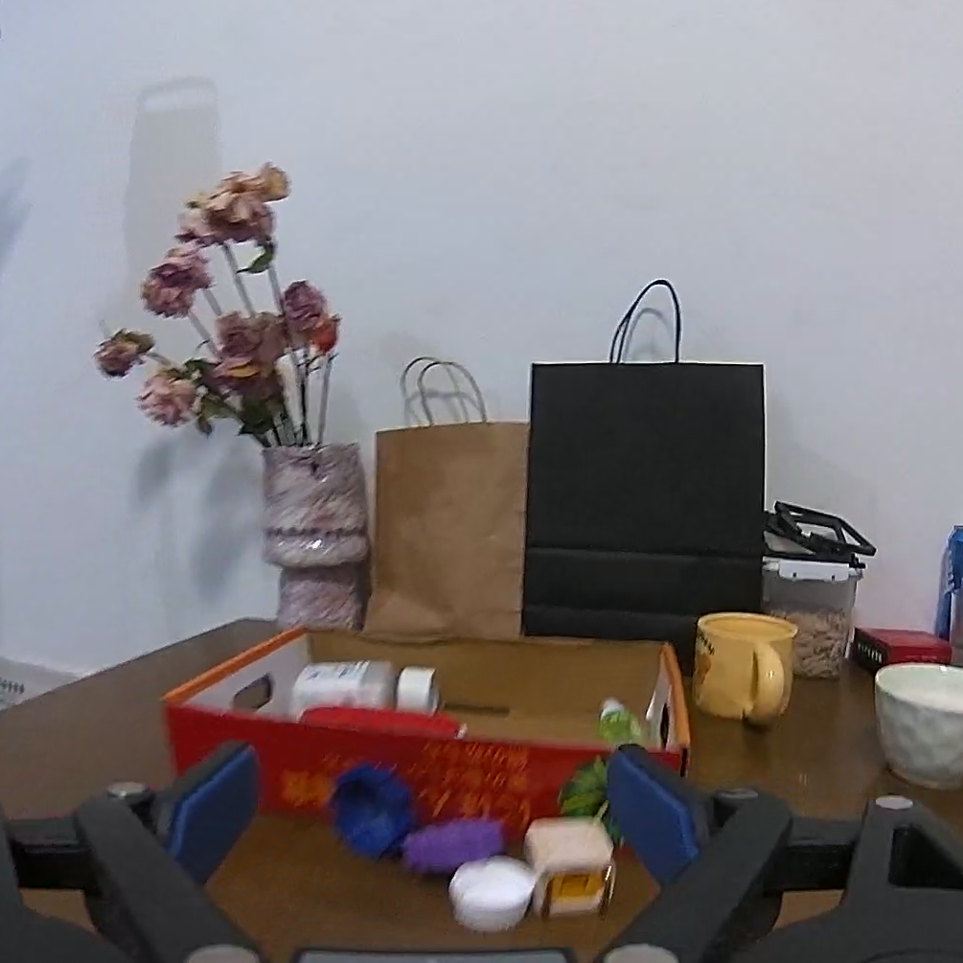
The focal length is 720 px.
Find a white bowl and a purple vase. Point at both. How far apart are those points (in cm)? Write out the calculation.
White bowl: pixel (936, 741), depth ≈ 39.6 cm
Purple vase: pixel (313, 490), depth ≈ 83.5 cm
Offset across the image ≈ 53.9 cm
Depth offset = 83.5 − 39.6 = 43.9 cm
Distance = √(offset across the image² + depth offset²) = √(53.9² + 43.9²) = 69.5 cm
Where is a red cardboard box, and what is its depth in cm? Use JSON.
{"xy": [526, 701], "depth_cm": 61.0}
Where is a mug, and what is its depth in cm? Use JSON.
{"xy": [745, 663], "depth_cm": 56.7}
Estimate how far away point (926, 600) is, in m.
0.71
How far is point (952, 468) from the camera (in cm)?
66.8
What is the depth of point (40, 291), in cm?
110.8
